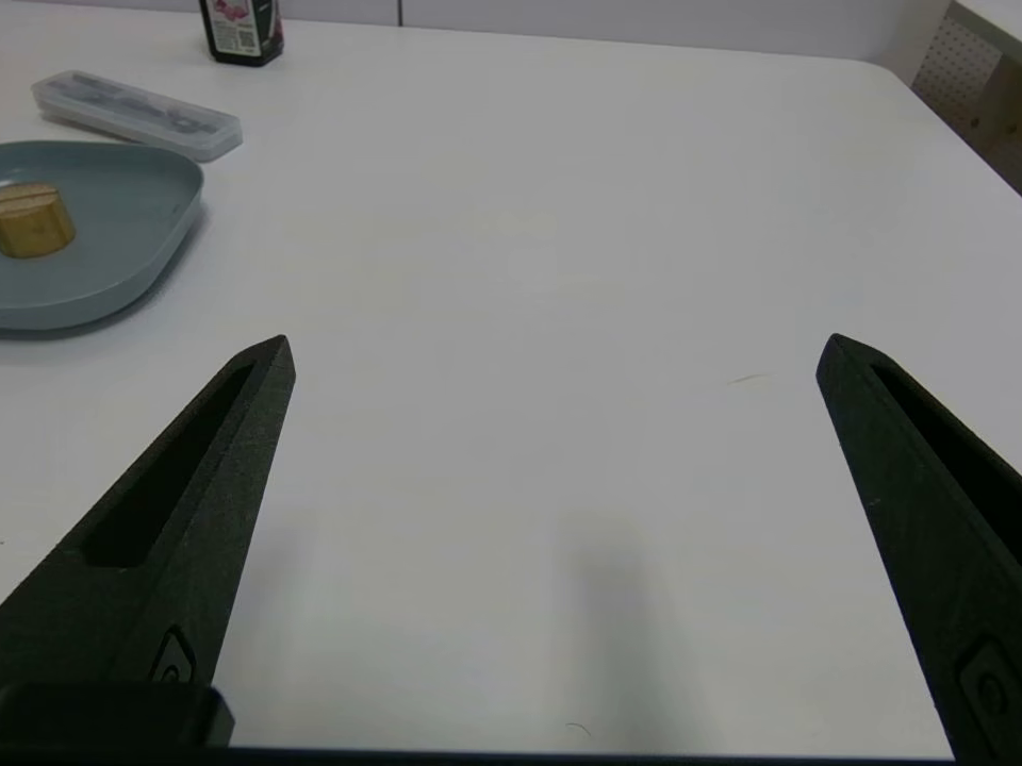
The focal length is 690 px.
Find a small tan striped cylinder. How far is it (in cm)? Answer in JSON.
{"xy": [26, 218], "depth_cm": 29.7}
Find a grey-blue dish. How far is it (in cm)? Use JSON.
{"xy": [116, 201], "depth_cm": 33.9}
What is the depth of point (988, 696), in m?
0.07
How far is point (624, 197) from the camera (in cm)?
38.1
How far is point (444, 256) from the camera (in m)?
0.33
